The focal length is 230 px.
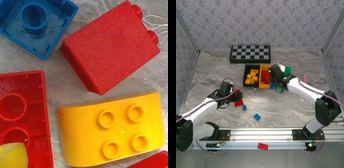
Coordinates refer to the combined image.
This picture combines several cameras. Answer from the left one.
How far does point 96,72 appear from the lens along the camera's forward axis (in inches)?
4.35

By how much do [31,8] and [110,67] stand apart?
4.9 cm

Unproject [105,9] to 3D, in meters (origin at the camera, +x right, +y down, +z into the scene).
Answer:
(0.013, -0.046, 0.142)

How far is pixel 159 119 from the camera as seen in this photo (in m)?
0.13

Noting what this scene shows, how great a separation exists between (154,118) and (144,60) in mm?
36

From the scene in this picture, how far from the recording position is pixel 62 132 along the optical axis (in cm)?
13.3

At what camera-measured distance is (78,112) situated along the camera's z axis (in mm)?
124

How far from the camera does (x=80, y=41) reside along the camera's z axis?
0.357 ft

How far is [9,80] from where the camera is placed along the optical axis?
0.383ft

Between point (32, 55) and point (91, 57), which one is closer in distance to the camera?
point (91, 57)

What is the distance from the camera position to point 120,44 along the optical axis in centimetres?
11.2

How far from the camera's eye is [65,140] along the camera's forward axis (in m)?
0.13

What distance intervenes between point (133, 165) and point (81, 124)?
47mm

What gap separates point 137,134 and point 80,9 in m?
0.08

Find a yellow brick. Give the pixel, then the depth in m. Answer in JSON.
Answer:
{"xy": [112, 129], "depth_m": 0.125}

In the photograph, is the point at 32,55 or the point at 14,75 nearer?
the point at 14,75

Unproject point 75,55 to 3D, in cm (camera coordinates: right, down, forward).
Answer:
(-0.4, -1.3, 10.9)
